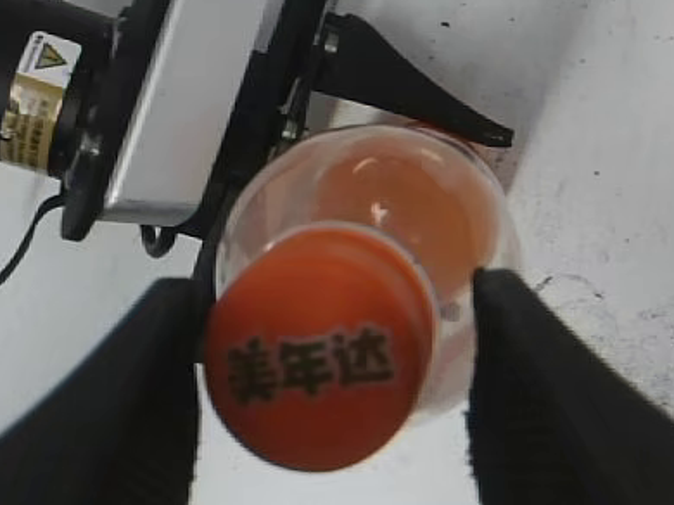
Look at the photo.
The distance from the fingertips to the bottle is 1.6 cm.
The Euclidean distance from the gripper fingertips to the orange cap located at (322, 334) is 1.1 cm.
